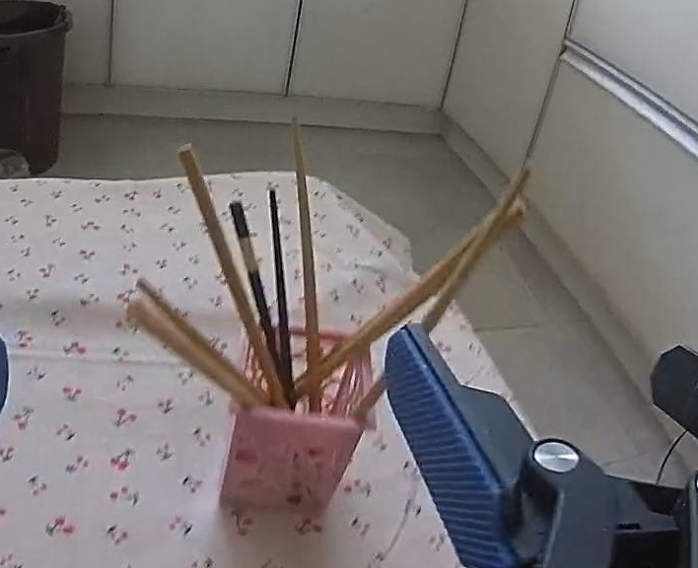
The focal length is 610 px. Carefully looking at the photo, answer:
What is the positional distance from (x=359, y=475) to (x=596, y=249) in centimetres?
75.0

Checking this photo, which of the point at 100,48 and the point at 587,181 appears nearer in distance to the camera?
the point at 587,181

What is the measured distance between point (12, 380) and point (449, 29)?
127.2cm

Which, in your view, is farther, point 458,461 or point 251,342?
point 251,342

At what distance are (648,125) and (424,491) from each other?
71.8 centimetres

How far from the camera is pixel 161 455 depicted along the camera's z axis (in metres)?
0.382

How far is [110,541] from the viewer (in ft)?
1.056

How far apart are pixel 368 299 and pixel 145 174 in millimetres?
741

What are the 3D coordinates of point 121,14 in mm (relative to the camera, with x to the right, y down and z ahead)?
(-457, -556, 1103)

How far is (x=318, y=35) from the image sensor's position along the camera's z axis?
1270 mm

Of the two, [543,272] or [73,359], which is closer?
[73,359]

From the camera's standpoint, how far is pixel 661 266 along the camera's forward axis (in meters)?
0.857

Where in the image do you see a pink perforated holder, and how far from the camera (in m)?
(290, 455), 0.333 m

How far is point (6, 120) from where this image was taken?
0.907m

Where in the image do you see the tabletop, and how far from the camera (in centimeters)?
(53, 524), 31.7 centimeters

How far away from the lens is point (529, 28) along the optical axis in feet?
3.660

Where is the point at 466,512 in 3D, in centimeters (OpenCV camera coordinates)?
(2.1, 3.8, 9.5)

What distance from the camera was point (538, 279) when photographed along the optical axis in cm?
114.2

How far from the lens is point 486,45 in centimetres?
126.5
